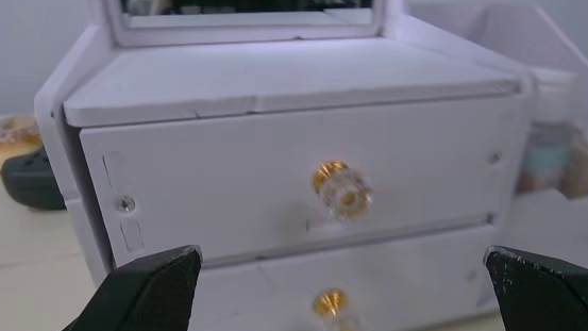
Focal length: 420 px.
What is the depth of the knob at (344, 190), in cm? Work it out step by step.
True size: about 2.2 cm
Edge pixels: (327, 162), (360, 215)
Size in pixels = sqrt((360 - 327)^2 + (215 - 162)^2) = 62 px
Distance from the camera = focal length * true size / size in pixels = 420 * 2.2 / 62 = 14.9 cm
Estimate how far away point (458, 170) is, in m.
0.162
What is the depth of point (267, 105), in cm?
13.5
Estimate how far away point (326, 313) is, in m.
0.176
